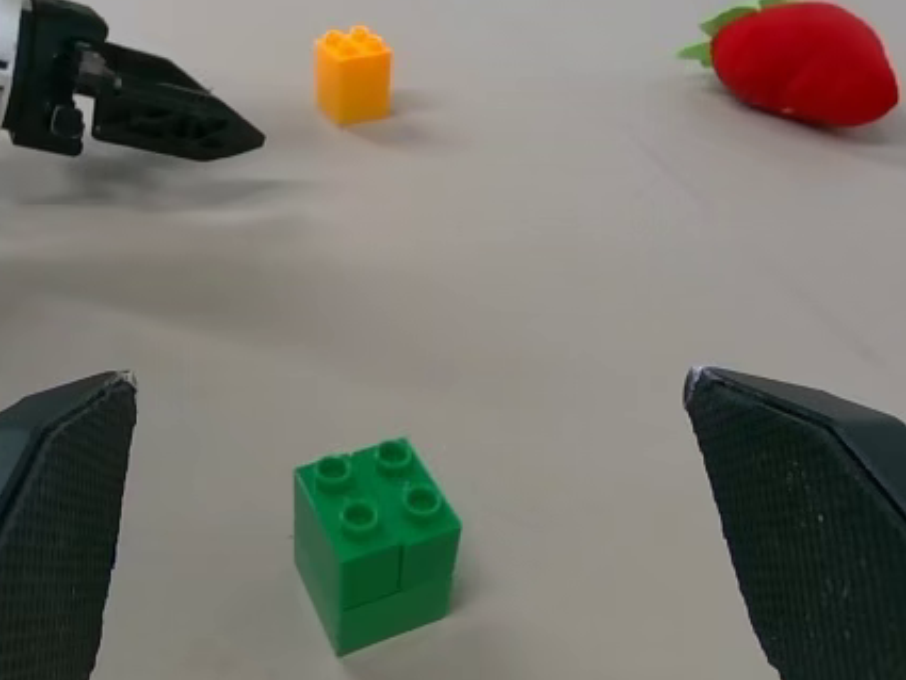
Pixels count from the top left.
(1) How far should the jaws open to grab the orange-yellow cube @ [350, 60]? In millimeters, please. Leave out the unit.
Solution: 39
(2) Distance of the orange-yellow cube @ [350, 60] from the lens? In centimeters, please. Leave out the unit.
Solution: 43.6
